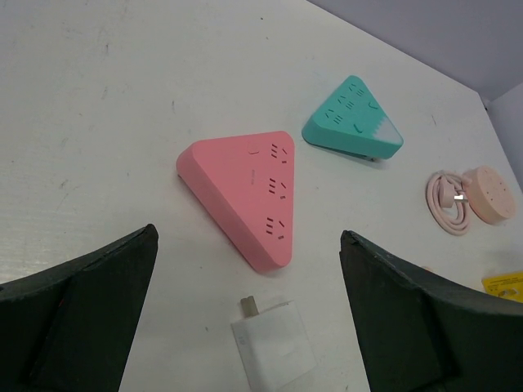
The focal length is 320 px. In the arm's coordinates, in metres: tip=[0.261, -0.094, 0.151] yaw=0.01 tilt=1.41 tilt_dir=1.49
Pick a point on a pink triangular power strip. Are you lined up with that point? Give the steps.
Pink triangular power strip: pixel (240, 175)
Going straight down, the gripper lands at: (170, 292)
Error right in the picture ≈ 0.037 m
Error up in the picture ≈ 0.099 m
Picture right, in the arm's axes = (cos(yaw), sin(yaw)) = (cos(0.01), sin(0.01)) = (1.000, 0.010)
Picture up, in the arm's axes = (-sin(yaw), cos(yaw)) = (-0.010, 1.000)
Move = error right · picture right + error up · picture up = 0.037 · (1.000, 0.010) + 0.099 · (-0.010, 1.000) = (0.036, 0.099) m
Target = tip + move = (0.261, -0.094) + (0.036, 0.099) = (0.297, 0.005) m
Length of the move = √(0.036² + 0.099²) = 0.105 m
Lined up (within 0.02 m)? 0.105 ≥ 0.02, so no
